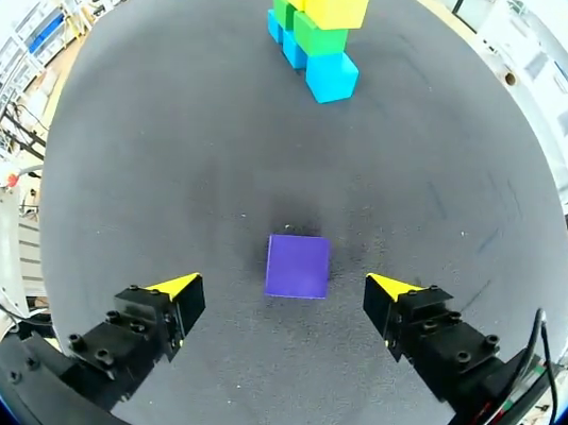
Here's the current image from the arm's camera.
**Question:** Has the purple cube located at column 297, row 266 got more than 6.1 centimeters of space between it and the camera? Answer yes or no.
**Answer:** Yes.

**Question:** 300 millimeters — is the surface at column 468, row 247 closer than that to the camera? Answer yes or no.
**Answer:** Yes.

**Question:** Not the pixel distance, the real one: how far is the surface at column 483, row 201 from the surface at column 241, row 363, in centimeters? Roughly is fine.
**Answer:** ~23 centimeters.

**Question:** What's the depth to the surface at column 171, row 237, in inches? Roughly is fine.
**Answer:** ~5 inches.

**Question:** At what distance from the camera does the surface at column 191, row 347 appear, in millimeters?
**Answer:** ~122 millimeters.

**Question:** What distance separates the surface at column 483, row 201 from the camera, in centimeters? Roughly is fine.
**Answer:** ~14 centimeters.

